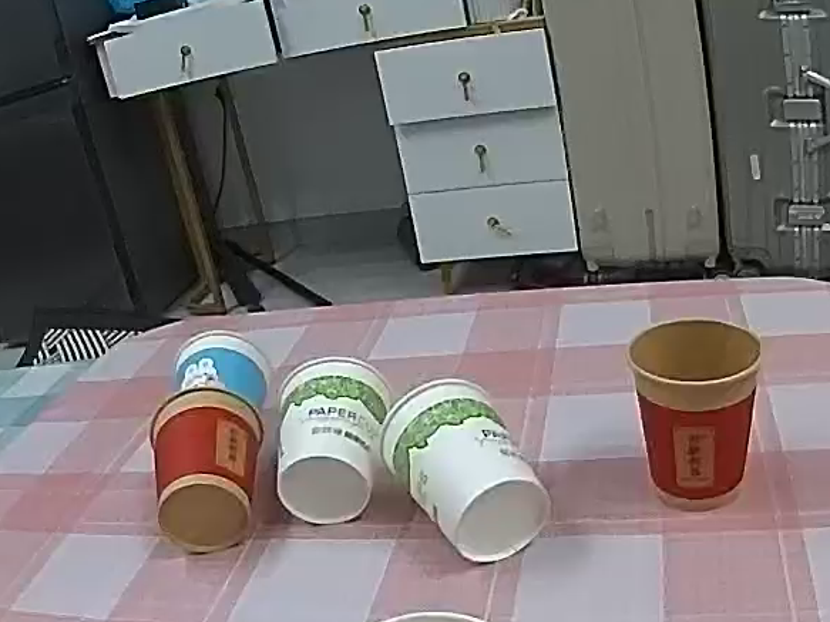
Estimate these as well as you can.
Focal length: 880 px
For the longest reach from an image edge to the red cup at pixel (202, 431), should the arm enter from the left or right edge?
right
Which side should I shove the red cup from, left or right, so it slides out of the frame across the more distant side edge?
left
